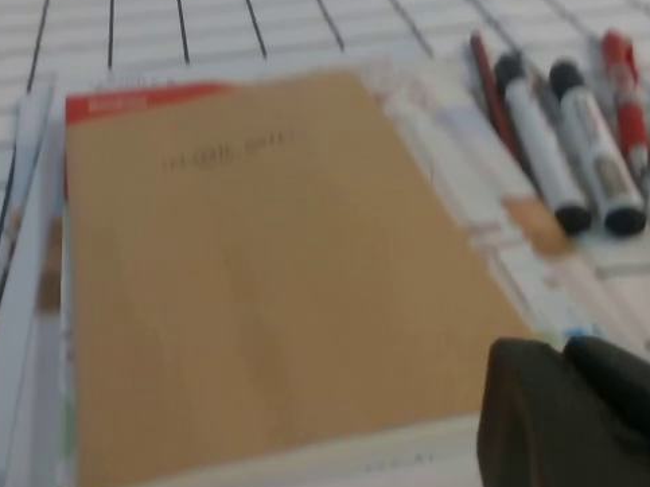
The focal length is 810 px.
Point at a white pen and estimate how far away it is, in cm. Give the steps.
Pixel: (621, 203)
Opposite edges: (578, 155), (612, 140)
Size in pixels = √((612 − 578)² + (155 − 140)²) = 37 px
Actual size ≈ 1.6 cm
Distance from the camera = focal length × actual size ÷ size in pixels = 810 × 1.6 ÷ 37 = 35.0 cm
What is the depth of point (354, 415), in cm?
23.3
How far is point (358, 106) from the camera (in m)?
0.364
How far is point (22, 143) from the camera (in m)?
0.430
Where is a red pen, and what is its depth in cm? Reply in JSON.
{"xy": [617, 49], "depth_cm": 44.9}
